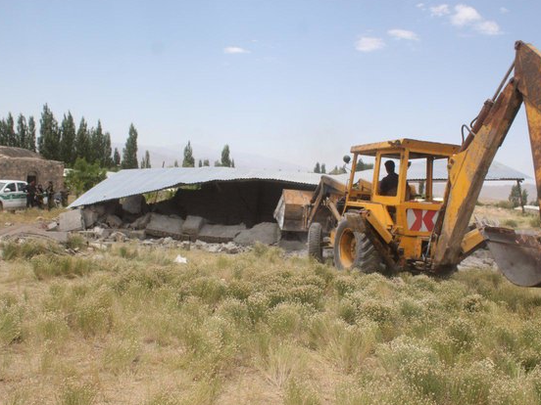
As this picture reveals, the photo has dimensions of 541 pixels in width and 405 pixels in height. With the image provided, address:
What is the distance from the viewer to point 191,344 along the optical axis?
15.5 feet

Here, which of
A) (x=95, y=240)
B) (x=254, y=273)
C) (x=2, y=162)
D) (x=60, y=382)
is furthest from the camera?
(x=2, y=162)

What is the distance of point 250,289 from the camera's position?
7.03 meters

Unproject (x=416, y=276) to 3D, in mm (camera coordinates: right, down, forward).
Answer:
(2446, 1246, 7923)

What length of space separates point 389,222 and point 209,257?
206 inches

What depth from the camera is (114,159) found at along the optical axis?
67.6 m

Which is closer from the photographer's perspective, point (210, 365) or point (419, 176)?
point (210, 365)

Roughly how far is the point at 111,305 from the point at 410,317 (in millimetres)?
3833

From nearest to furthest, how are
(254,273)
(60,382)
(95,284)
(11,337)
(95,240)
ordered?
(60,382) → (11,337) → (95,284) → (254,273) → (95,240)

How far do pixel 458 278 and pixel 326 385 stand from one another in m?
5.71

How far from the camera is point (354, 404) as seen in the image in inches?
130

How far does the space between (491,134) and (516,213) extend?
113ft

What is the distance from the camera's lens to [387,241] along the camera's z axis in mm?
7978

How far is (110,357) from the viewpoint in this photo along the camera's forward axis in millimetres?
4358

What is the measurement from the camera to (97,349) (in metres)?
4.84

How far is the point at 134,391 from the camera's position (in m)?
3.88

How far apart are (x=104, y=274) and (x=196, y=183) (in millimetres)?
7248

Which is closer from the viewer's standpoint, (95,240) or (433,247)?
(433,247)

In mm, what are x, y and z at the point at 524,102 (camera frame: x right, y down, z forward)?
(3036, -1200, 5665)

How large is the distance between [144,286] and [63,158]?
49530 mm

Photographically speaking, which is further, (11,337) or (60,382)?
(11,337)

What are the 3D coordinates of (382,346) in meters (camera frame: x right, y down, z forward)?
(1.07, 1.39, 4.50)

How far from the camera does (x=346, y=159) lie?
909cm
